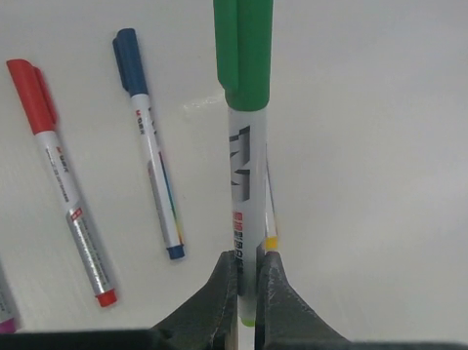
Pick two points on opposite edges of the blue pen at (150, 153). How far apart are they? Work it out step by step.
Real size: about 13.9 cm
Edge pixels: (122, 30), (174, 258)
Apparent size = sqrt((174 - 122)^2 + (258 - 30)^2) = 234 px
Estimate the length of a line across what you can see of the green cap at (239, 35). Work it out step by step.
Real size: about 1.2 cm
Edge pixels: (215, 35), (271, 35)
Apparent size = 271 - 215 = 56 px
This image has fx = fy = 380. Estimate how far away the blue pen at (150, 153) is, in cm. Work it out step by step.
Distance = focal length * real size / apparent size = 380 * 13.9 / 234 = 22.6 cm
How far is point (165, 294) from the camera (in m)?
0.222
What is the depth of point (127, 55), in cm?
22.4
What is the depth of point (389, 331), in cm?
27.8
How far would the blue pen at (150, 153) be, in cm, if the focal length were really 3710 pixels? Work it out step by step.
Distance = focal length * real size / apparent size = 3710 * 13.9 / 234 = 220.4 cm
